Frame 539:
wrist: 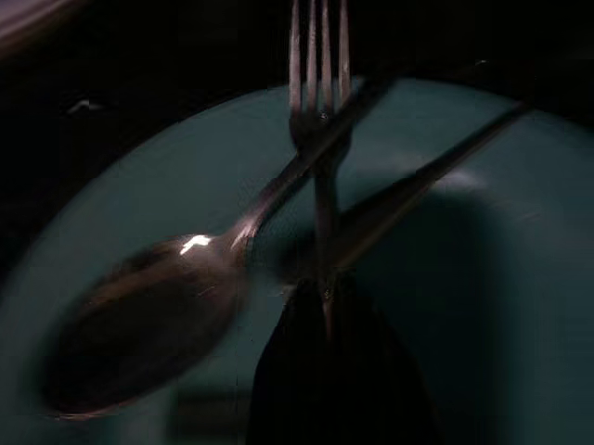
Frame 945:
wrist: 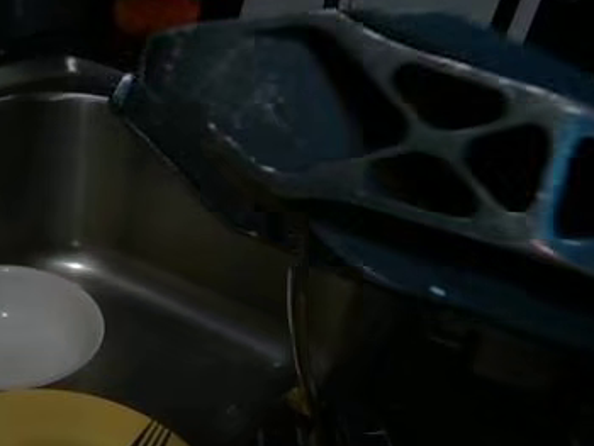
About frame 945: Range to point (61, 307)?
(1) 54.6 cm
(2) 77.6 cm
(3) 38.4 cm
1
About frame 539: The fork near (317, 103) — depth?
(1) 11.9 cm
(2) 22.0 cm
1
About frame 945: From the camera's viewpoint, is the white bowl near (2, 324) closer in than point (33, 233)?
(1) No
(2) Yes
2
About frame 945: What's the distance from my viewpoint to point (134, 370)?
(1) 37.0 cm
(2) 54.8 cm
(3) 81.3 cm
2
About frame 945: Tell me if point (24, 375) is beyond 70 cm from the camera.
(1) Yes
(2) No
2
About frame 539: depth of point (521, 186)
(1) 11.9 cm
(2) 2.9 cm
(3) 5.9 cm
1
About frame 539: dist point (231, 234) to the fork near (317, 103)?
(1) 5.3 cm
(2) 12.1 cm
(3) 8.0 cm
1
